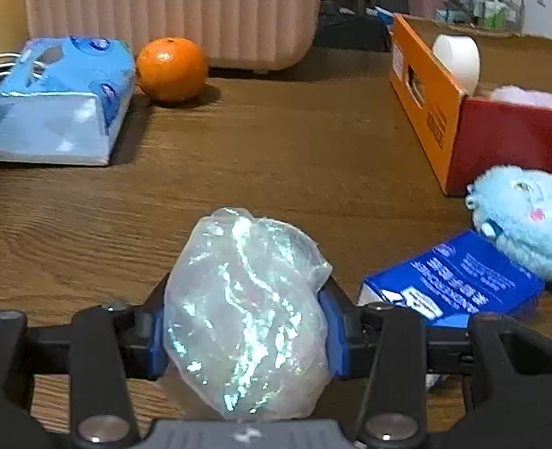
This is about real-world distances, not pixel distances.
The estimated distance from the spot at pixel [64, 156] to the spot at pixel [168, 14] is 201 millimetres.
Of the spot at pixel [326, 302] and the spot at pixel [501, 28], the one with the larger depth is the spot at pixel [501, 28].
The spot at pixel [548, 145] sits 288 millimetres from the camera.
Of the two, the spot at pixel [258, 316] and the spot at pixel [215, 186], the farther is the spot at pixel [215, 186].
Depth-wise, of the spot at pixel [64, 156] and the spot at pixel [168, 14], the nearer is the spot at pixel [64, 156].
